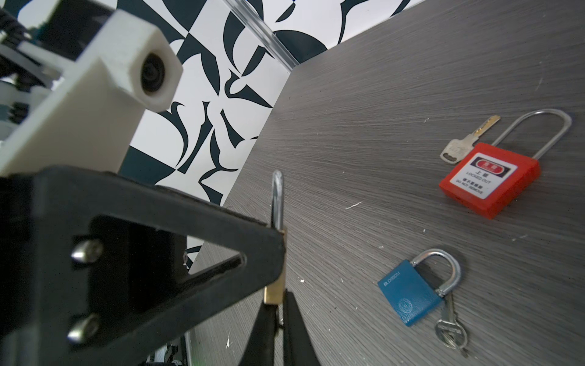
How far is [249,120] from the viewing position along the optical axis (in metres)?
0.686

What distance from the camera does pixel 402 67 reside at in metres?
0.304

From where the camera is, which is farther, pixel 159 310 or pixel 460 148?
pixel 460 148

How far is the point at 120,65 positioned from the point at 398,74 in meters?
0.343

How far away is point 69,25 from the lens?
90 millimetres

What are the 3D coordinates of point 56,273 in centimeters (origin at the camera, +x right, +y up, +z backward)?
(-6.4, -2.4, -5.8)

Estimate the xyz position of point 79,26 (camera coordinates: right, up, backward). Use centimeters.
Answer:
(-8.8, 6.6, -9.0)

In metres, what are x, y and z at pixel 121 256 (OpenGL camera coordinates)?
(-0.058, -0.024, -0.075)

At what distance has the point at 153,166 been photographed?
0.583 m

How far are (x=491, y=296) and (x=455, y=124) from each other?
15.3cm

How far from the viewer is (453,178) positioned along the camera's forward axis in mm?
176

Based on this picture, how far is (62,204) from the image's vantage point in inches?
2.37

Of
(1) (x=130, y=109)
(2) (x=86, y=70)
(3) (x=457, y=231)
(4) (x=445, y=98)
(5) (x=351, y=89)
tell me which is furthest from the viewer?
(5) (x=351, y=89)

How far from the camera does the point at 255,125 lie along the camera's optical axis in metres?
0.699

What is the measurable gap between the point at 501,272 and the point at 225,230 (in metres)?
0.197

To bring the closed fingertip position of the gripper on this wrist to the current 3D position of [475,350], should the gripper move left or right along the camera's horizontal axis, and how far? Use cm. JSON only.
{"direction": "right", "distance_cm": 13.5}

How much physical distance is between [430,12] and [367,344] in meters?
0.425

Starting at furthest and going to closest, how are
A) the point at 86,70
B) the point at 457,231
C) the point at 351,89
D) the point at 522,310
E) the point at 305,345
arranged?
1. the point at 351,89
2. the point at 457,231
3. the point at 522,310
4. the point at 86,70
5. the point at 305,345

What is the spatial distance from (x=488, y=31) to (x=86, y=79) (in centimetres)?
36.5

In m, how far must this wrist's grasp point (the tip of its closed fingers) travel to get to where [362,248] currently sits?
0.167

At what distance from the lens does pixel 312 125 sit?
0.424 m

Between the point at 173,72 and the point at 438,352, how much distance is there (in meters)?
0.252

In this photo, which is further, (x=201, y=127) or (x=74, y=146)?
(x=201, y=127)

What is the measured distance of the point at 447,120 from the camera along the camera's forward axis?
22.0cm

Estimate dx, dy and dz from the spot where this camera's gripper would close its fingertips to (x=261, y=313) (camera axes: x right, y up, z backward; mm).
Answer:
(-6, 5, 17)

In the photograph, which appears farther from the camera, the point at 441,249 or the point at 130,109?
the point at 441,249

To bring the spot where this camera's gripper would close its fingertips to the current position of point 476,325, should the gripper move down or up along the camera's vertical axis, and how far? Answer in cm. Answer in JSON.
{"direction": "down", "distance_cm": 4.2}
